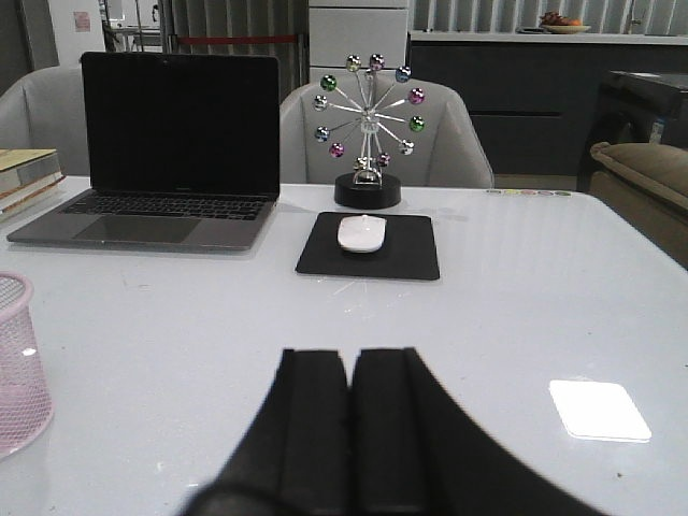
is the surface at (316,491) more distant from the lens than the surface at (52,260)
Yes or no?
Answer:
no
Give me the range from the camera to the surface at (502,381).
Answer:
The camera is separated from the surface at (502,381) by 42.5 cm.
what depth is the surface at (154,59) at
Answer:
The range from the camera to the surface at (154,59) is 79.3 cm.
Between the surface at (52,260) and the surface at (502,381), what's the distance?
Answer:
The surface at (502,381) lies at a distance from the surface at (52,260) of about 51.1 cm.
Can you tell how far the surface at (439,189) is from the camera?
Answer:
The image puts the surface at (439,189) at a depth of 90.3 cm.
